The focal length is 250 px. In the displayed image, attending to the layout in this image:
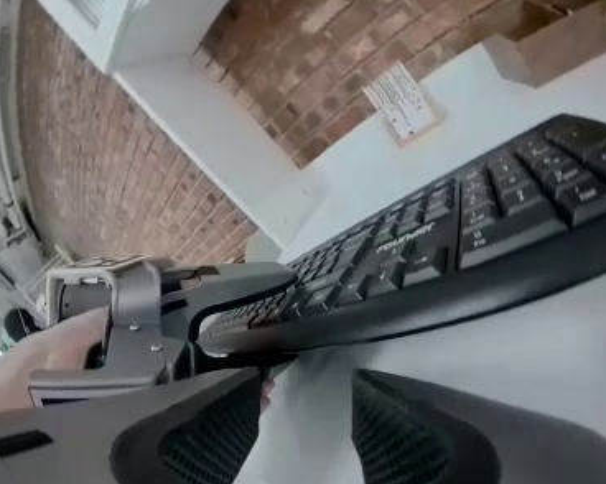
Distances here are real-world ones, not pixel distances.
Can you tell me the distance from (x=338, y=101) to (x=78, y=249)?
2745 millimetres

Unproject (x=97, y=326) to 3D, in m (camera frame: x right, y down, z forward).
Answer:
(-0.117, 0.048, 0.113)

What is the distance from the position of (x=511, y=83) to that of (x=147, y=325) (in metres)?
0.59

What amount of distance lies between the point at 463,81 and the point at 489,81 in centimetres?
5.2

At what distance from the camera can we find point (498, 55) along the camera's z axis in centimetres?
29.7

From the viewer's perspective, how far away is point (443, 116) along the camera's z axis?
0.41 metres

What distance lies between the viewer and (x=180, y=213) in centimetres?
105.6

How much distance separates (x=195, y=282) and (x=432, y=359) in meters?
0.17

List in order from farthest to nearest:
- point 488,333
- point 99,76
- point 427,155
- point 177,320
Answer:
point 99,76
point 427,155
point 177,320
point 488,333

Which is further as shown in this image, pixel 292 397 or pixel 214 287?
pixel 292 397

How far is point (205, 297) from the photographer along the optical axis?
0.16 m

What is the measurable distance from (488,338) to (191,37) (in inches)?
29.24

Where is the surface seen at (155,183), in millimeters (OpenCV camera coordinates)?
(-650, -261, 990)

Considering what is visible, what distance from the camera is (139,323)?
0.395 feet

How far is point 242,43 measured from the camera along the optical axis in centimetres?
54.1

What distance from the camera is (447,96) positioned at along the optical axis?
1.334ft

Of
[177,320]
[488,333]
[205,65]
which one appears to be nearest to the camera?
[488,333]

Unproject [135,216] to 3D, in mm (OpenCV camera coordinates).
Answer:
(-919, -145, 1214)

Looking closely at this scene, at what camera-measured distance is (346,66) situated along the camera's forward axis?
51.2 centimetres

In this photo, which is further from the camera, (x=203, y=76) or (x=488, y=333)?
(x=203, y=76)

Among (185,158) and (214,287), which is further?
(185,158)

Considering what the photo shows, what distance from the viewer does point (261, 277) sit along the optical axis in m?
0.18

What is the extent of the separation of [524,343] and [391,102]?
0.47m
